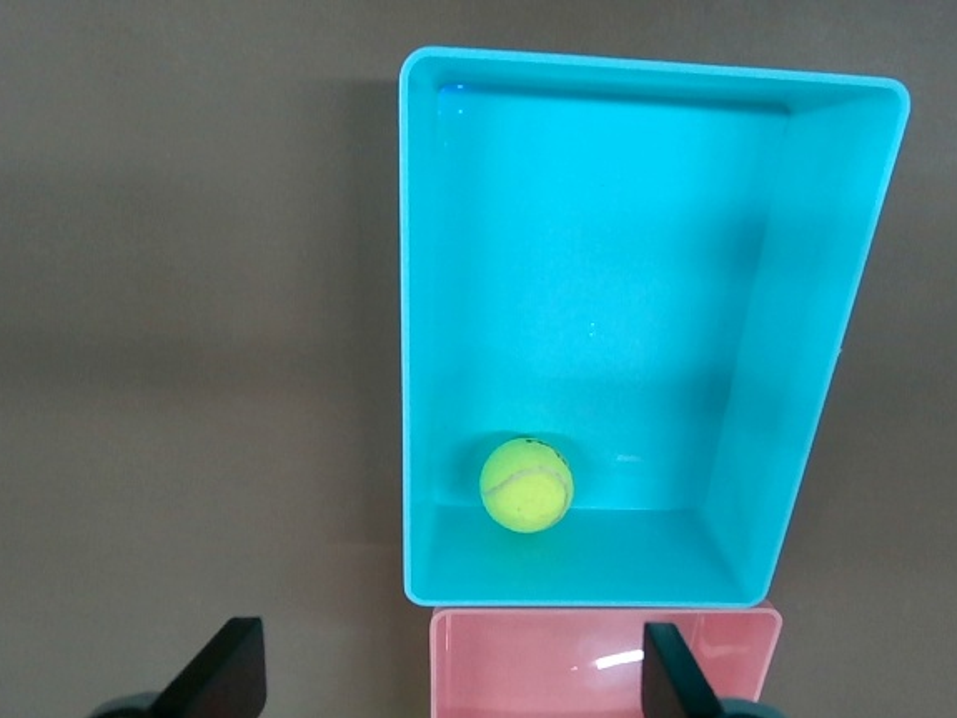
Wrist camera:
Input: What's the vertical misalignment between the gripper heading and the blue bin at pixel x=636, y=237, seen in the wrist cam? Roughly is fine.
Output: up 137 mm
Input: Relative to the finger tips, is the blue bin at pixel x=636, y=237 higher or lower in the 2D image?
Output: higher
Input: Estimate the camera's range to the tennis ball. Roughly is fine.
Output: 427 mm
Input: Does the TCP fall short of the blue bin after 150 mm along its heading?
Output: yes
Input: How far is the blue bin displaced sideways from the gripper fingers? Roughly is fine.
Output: right 101 mm
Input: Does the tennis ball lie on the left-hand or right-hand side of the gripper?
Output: right
